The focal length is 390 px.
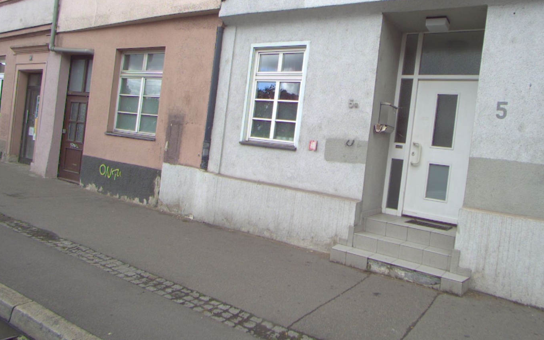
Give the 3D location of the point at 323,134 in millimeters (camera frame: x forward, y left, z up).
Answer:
(5977, -805, 518)

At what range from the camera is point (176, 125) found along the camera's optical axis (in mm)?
7740

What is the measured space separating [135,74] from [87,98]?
1995mm

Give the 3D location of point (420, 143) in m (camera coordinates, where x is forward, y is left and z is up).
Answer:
(5.94, -2.31, 0.39)

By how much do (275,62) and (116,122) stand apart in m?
4.13

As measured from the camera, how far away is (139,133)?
8.63 metres

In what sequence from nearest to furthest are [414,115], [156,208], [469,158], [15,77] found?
[469,158] → [414,115] → [156,208] → [15,77]

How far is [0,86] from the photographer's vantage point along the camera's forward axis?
41.9ft

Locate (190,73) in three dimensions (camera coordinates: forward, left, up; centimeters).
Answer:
(754, 153, 176)

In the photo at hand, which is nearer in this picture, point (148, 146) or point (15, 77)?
point (148, 146)

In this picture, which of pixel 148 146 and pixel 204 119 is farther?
pixel 148 146

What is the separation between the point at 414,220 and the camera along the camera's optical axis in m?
5.97

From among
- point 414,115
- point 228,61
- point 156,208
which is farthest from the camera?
point 156,208

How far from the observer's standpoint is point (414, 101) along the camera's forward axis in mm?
7291

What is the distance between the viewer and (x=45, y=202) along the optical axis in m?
7.58

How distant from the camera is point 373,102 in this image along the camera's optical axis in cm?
548

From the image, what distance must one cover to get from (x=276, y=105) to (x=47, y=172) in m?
6.75

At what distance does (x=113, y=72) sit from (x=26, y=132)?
4531 mm

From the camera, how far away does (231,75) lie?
280 inches

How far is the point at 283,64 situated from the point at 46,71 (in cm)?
717

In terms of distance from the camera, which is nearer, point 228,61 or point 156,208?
point 228,61

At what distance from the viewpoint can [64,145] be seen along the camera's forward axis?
1038cm

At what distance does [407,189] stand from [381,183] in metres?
0.41
